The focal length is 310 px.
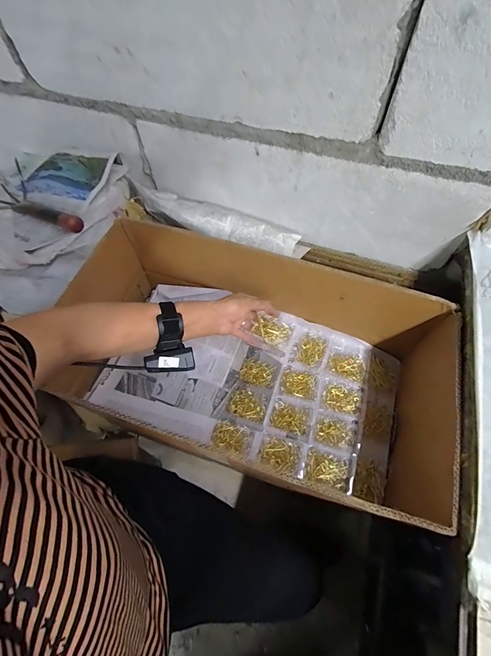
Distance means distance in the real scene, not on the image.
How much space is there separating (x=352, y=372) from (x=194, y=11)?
61.0 cm

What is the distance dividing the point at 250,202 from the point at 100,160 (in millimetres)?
282

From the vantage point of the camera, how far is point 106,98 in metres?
0.530

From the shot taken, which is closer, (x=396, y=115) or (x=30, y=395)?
(x=30, y=395)

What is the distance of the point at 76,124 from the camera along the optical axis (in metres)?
0.602

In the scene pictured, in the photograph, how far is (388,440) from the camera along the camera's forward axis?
0.568 m

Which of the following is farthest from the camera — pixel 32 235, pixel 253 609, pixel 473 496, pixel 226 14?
pixel 32 235

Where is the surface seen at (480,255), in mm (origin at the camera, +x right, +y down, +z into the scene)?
(380, -117, 499)

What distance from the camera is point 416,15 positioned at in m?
0.329

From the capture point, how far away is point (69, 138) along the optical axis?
643mm

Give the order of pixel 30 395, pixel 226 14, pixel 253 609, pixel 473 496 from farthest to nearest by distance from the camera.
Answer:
pixel 253 609 > pixel 226 14 > pixel 473 496 > pixel 30 395

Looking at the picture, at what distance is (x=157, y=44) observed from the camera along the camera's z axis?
0.432 meters

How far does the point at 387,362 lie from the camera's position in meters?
0.642

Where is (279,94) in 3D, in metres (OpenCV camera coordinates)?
(0.047, -0.326, 0.430)

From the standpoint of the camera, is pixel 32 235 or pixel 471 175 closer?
pixel 471 175

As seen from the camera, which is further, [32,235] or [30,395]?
[32,235]

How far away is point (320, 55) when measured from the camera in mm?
381

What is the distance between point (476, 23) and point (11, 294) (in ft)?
2.514

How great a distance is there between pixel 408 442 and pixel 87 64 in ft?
2.705

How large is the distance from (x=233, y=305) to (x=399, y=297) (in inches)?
10.72

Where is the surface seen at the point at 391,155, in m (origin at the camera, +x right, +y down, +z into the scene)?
(0.213, -0.251, 0.450)

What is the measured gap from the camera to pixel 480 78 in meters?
0.352

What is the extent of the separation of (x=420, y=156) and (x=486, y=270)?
0.211 m
